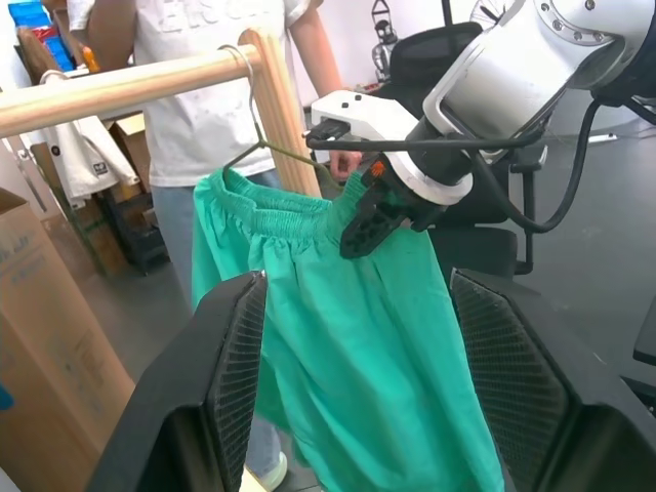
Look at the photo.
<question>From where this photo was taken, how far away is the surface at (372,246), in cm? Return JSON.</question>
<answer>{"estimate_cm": 32.7}</answer>
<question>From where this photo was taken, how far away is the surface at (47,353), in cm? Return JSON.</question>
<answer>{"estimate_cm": 97.1}</answer>
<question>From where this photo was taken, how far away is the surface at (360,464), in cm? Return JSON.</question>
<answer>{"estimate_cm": 39.4}</answer>
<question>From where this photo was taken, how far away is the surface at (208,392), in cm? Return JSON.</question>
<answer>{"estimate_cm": 6.3}</answer>
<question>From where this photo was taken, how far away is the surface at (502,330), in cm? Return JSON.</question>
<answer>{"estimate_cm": 8.1}</answer>
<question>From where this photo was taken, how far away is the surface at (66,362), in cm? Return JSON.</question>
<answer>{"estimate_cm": 102.1}</answer>
